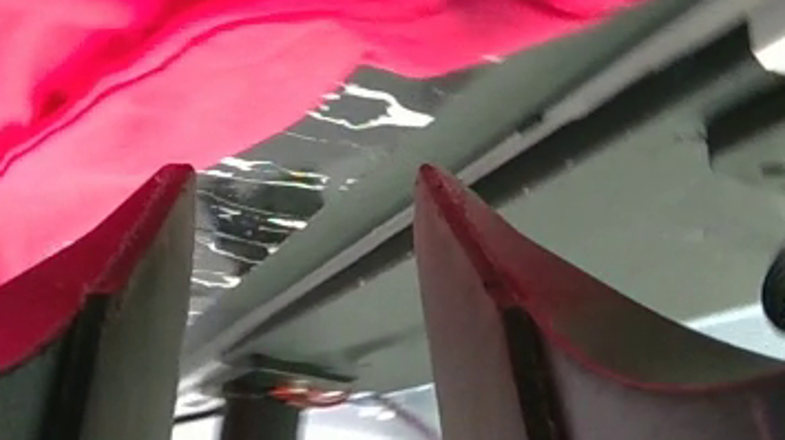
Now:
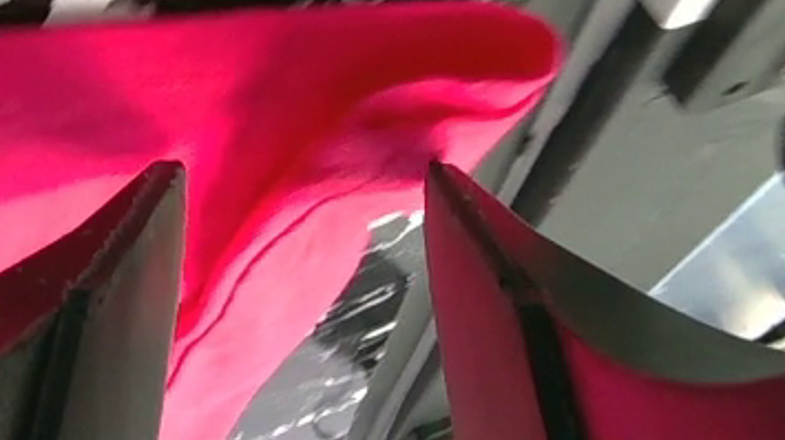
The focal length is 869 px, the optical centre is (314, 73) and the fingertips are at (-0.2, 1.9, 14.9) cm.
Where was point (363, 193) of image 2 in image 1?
[374, 28]
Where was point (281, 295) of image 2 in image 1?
[227, 88]
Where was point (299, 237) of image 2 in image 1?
[278, 34]
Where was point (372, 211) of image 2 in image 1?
[365, 52]
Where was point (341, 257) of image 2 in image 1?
[306, 84]
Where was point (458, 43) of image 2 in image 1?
out of view
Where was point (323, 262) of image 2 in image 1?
[287, 77]
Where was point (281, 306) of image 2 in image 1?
[221, 100]
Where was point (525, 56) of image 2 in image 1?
out of view
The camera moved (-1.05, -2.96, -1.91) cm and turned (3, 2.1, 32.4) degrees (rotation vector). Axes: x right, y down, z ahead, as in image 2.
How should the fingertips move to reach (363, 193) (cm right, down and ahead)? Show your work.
In image 1: (374, 28)
Lens distortion: small
With the camera's turn undone = (374, 28) rotated by (-3, -2.1, -32.4) degrees = (323, 55)
Disparity in y = 55 − 193 = -138 px
Pixels from centre = 55 − 73 = -18 px
Depth = (focal length × move down − pixels from centre × move ahead) / disparity = (869 × (-2.96) − (-18) × (-1.91)) / (-138) = (-2572.24 − 34.38) / (-138) = -2606.62 / (-138) = 18.9 cm
Right of the camera = (x − centre x) × depth / focal length = (363 − 314) × 18.9 / 869 = 1.1 cm
Down from the camera = (y − centre y) × depth / focal length = (193 − 73) × 18.9 / 869 = 2.6 cm
Offset = (right, down, depth) − fingertips = (1.1, 2.6, 18.9) − (-0.2, 1.9, 14.9) = (1.3, 0.7, 4.0) cm
Would closing now pinch that exact spot? no
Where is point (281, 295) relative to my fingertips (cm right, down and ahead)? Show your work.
In image 1: (227, 88)
Lens distortion: small
With the camera's turn undone = (227, 88) rotated by (-3, -2.1, -32.4) degrees = (230, 185)
Disparity in y = 185 − 295 = -110 px
Pixels from centre = 185 − 73 = 112 px
Depth = (focal length × move down − pixels from centre × move ahead) / disparity = (869 × (-2.96) − 112 × (-1.91)) / (-110) = (-2572.24 − (-213.92)) / (-110) = -2358.32 / (-110) = 21.4 cm
Right of the camera = (x − centre x) × depth / focal length = (281 − 314) × 21.4 / 869 = -0.8 cm
Down from the camera = (y − centre y) × depth / focal length = (295 − 73) × 21.4 / 869 = 5.5 cm
Offset = (right, down, depth) − fingertips = (-0.8, 5.5, 21.4) − (-0.2, 1.9, 14.9) = (-0.6, 3.6, 6.5) cm
Would closing now pinch that exact spot? no
